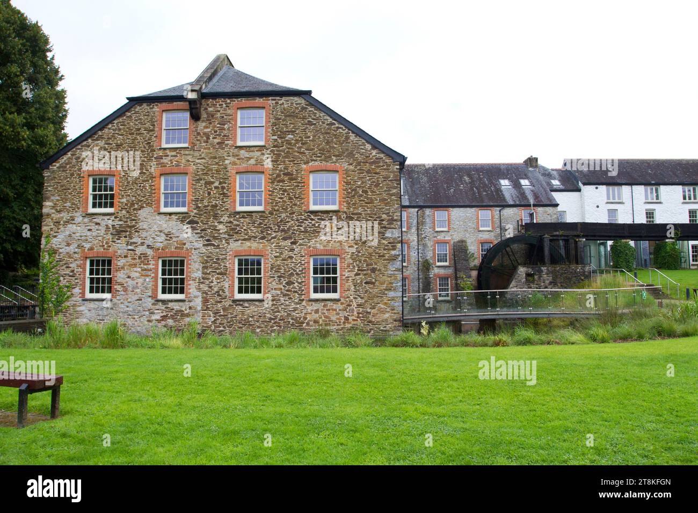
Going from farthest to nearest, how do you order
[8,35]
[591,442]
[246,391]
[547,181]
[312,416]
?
[547,181] > [8,35] > [246,391] > [312,416] > [591,442]

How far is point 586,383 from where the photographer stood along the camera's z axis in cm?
844

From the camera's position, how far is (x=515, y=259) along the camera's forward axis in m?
29.8

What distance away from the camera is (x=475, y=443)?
5.84 metres

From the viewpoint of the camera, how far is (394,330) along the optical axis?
18.2 metres

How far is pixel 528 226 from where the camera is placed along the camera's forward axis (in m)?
29.2

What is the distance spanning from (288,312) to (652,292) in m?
18.6

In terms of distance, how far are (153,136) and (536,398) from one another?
17.3 m

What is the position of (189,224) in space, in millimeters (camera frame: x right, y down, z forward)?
(-6125, -1225, 18891)

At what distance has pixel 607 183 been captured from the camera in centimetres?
3947

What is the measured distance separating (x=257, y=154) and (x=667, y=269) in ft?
112

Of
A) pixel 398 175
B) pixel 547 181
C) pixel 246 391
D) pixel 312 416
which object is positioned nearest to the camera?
pixel 312 416

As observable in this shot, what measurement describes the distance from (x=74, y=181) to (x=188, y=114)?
5.26 m

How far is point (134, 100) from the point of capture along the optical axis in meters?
19.3

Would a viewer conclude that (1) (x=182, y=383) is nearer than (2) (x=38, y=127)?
Yes

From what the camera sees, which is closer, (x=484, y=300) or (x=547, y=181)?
(x=484, y=300)

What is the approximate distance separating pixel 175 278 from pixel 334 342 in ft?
23.2

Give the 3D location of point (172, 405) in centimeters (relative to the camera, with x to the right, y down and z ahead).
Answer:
(-266, 225, 743)

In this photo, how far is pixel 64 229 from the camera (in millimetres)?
19312

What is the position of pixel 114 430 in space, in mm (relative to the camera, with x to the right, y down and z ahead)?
(-3022, 2239, 6352)

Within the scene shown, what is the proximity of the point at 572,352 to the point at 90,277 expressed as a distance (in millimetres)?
17169

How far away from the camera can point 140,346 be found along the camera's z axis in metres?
15.1

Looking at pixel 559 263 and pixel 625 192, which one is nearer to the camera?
pixel 559 263
